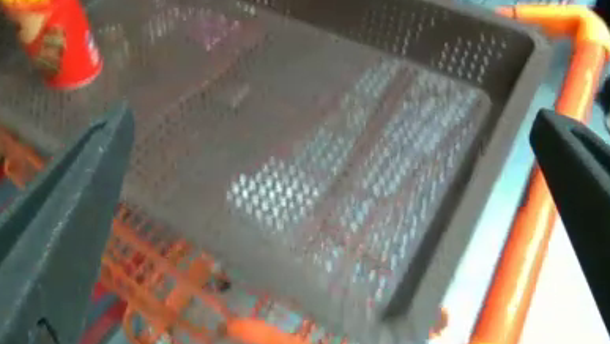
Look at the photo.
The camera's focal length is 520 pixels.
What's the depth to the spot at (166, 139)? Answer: 515 mm
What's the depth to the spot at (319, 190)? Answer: 487 mm
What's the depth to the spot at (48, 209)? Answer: 88 mm
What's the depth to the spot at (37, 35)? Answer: 496 mm
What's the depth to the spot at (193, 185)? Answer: 487 mm
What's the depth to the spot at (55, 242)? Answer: 82 mm
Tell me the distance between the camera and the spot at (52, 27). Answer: 494 mm
